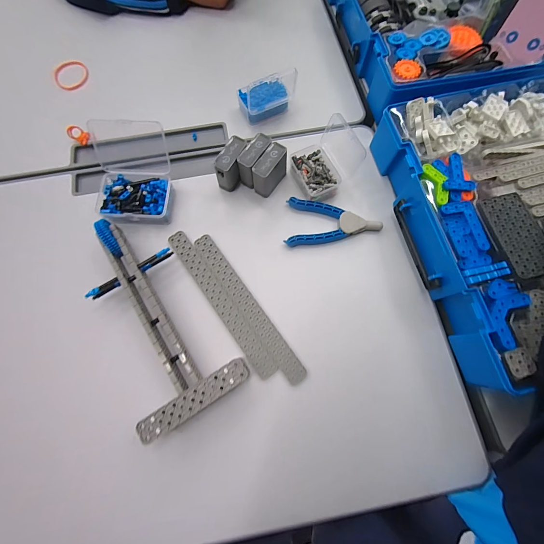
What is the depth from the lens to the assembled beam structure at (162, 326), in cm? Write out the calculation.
Edge pixels: (93, 223), (215, 402)
Actual size across the line of sight ≈ 26.1 cm
Size in the image = sqrt((215 - 93)^2 + (402 - 223)^2) = 217 px
Focal length ≈ 270 px
Distance = focal length * actual size / size in the image = 270 * 26.1 / 217 = 32.5 cm
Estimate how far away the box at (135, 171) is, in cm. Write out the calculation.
Edge pixels: (130, 120), (130, 221)
Actual size across the line of sight ≈ 13.6 cm
Size in the image = 221 - 120 = 101 px
Distance = focal length * actual size / size in the image = 270 * 13.6 / 101 = 36.4 cm
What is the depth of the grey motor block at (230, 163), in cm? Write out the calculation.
Edge pixels: (235, 135), (225, 191)
Actual size across the line of sight ≈ 8.0 cm
Size in the image = sqrt((235 - 225)^2 + (191 - 135)^2) = 57 px
Distance = focal length * actual size / size in the image = 270 * 8.0 / 57 = 37.9 cm
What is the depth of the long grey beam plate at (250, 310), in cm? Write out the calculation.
Edge pixels: (199, 239), (301, 381)
Actual size across the line of sight ≈ 22.6 cm
Size in the image = sqrt((301 - 199)^2 + (381 - 239)^2) = 175 px
Distance = focal length * actual size / size in the image = 270 * 22.6 / 175 = 34.9 cm
